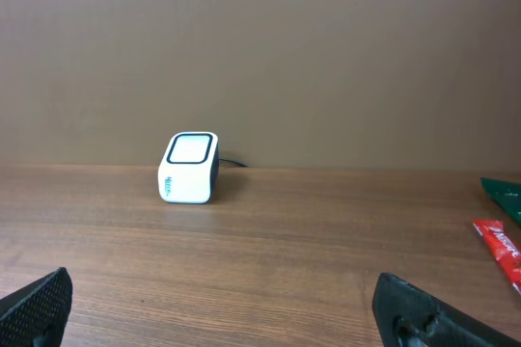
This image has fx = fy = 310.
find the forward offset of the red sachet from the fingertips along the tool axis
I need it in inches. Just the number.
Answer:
7.9
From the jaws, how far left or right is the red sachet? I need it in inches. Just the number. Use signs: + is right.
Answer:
12.4
